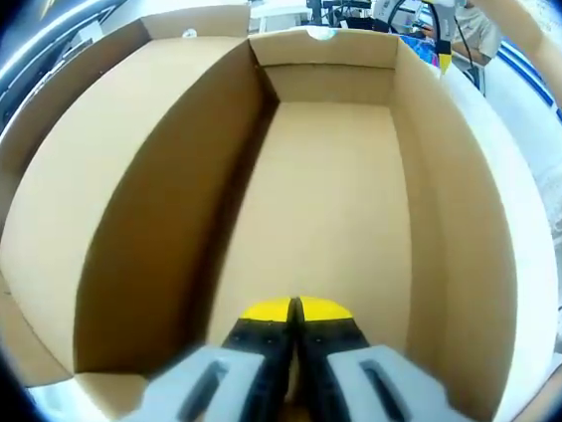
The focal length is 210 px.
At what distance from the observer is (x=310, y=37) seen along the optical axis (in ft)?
0.481

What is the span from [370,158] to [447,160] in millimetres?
91

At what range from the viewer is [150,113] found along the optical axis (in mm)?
98

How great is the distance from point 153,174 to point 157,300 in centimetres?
7.2

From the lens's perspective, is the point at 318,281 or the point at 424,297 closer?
the point at 424,297

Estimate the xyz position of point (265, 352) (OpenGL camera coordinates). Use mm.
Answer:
(-6, -50, -62)

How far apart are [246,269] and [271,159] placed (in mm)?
98

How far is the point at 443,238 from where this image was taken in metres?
0.080

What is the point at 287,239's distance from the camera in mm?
146

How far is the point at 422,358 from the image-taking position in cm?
7.1

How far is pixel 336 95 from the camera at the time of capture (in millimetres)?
201

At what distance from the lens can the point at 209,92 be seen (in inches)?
5.14

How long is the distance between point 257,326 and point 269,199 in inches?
4.09

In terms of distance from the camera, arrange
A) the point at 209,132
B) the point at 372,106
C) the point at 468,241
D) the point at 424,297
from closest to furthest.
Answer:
the point at 468,241 < the point at 424,297 < the point at 209,132 < the point at 372,106

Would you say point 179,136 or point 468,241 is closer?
point 468,241

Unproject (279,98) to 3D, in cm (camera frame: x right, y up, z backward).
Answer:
(-0.4, 13.4, -22.3)

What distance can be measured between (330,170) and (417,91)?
9.7 cm

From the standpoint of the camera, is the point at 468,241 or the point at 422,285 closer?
the point at 468,241

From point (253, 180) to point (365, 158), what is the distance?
0.324 feet

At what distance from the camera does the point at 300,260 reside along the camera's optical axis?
5.39 inches

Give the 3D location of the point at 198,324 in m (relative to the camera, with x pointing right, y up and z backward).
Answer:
(-0.059, -0.080, -0.124)

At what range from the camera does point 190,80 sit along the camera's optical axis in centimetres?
11.5

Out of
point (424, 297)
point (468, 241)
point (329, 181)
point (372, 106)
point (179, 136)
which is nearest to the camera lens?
point (468, 241)
